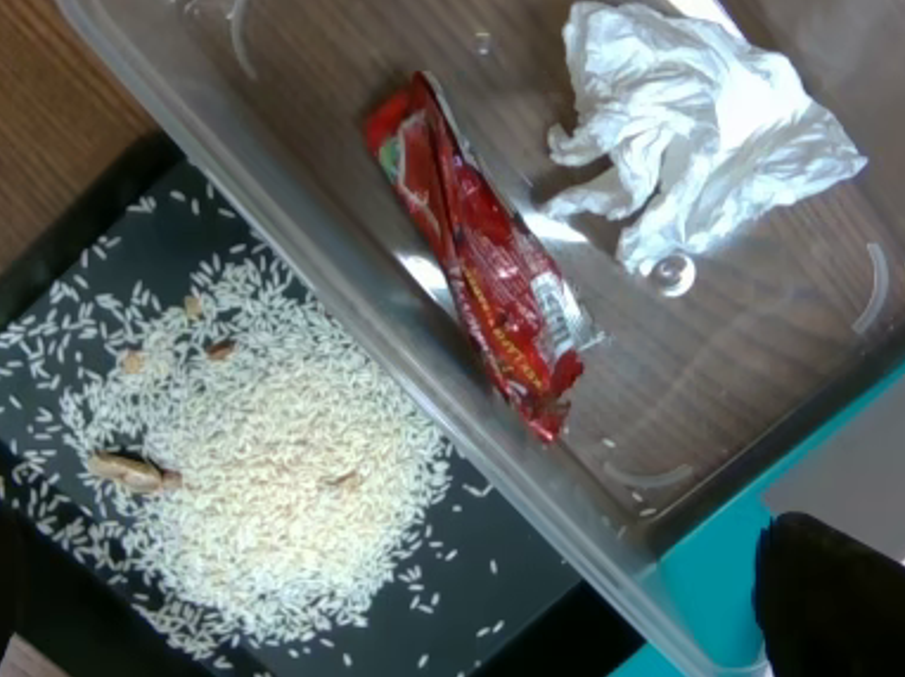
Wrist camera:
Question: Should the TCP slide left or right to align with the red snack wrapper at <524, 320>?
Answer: right

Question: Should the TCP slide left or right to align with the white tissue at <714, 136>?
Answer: right

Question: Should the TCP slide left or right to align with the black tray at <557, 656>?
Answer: right

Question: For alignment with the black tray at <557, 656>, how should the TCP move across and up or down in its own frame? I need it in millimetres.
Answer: right: 70 millimetres; down: 221 millimetres

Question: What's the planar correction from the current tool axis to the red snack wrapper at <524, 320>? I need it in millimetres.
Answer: right: 48 millimetres; down: 69 millimetres

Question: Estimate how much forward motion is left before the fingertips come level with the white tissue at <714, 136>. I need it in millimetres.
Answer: approx. 169 millimetres

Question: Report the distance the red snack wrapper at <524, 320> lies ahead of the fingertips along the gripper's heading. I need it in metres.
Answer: approx. 0.176 metres

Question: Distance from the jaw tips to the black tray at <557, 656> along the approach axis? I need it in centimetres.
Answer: approx. 15.2 centimetres

